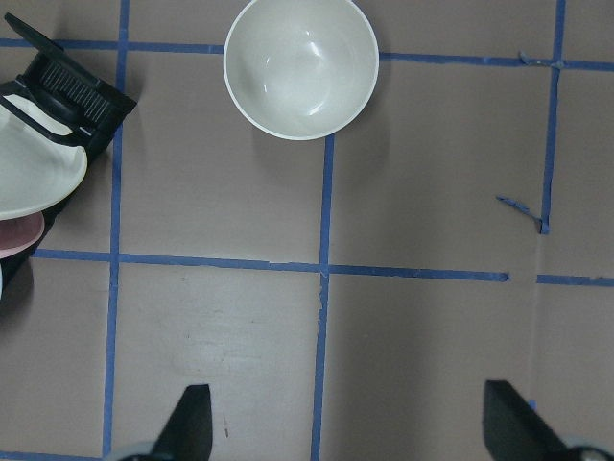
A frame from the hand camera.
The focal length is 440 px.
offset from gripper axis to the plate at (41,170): Left by 29.1 cm, up by 8.7 cm
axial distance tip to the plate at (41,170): 30.8 cm
